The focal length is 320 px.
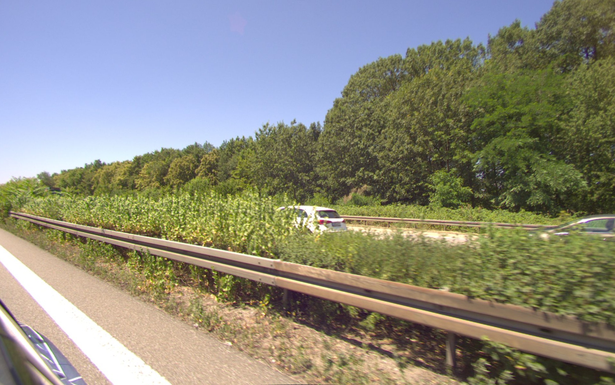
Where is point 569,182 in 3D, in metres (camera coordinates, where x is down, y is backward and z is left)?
(-0.57, -20.81, -17.42)

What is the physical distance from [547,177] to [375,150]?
643 inches

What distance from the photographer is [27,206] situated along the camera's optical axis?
1423 centimetres

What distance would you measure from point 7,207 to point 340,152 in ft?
109

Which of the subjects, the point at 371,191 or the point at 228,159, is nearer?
the point at 371,191

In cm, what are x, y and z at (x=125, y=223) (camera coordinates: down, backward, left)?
(68, -712, 394)

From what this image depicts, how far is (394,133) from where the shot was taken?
3076cm

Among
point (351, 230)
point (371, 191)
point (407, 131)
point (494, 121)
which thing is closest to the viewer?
point (351, 230)

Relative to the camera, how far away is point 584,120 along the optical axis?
71.7 feet

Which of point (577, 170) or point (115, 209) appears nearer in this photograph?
point (115, 209)

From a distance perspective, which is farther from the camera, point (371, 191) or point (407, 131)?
point (371, 191)

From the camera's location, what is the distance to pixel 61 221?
10746 mm

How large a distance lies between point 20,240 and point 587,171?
32.3 m

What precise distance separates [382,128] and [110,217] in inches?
1302

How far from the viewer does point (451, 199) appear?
87.2ft

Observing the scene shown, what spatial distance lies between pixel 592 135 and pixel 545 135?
129 inches

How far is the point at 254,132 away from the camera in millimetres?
45961

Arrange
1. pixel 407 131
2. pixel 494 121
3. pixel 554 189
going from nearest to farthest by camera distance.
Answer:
pixel 554 189, pixel 494 121, pixel 407 131

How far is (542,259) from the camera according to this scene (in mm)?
2133

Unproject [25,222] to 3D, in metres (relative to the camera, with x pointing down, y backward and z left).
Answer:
(1.32, -14.13, 12.25)

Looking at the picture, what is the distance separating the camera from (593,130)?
2092cm

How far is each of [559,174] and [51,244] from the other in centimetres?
2720

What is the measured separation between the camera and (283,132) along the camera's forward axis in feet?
140
